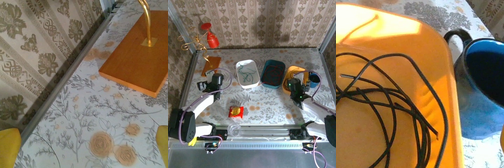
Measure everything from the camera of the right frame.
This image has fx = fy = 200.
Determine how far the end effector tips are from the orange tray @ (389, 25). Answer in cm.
roughly 16.7 centimetres
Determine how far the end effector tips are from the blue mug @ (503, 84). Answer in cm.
roughly 19.0 centimetres
